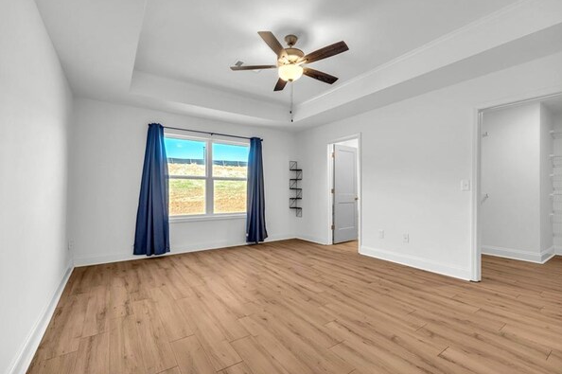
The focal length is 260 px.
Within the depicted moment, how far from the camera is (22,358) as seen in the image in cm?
154

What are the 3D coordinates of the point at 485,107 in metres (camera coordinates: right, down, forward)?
(2.35, -0.91, 2.90)

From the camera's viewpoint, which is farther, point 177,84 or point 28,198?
point 177,84

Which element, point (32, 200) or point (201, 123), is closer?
point (32, 200)

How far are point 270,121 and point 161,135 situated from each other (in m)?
1.88

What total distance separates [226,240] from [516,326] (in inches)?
164

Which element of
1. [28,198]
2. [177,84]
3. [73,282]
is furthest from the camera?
[177,84]

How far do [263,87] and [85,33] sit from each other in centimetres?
226

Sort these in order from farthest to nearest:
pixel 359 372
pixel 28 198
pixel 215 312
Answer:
1. pixel 215 312
2. pixel 28 198
3. pixel 359 372

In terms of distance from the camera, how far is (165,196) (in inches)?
167

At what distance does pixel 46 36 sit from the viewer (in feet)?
7.15

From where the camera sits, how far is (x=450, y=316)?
2.14 m

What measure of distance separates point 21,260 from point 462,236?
4.08 m

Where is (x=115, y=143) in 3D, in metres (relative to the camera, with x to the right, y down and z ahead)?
(-2.50, -0.66, 3.99)

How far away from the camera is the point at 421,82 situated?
3.11 metres

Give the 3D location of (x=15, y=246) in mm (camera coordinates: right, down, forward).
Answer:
(-1534, 345, 1532)

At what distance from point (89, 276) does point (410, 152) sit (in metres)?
4.55

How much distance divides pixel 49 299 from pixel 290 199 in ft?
13.8

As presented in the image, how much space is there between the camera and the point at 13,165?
1497mm

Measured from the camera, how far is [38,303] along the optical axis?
1.97 metres

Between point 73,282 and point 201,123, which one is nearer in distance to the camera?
point 73,282

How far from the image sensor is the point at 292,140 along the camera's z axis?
5.87 meters

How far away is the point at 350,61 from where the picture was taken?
3.16 metres
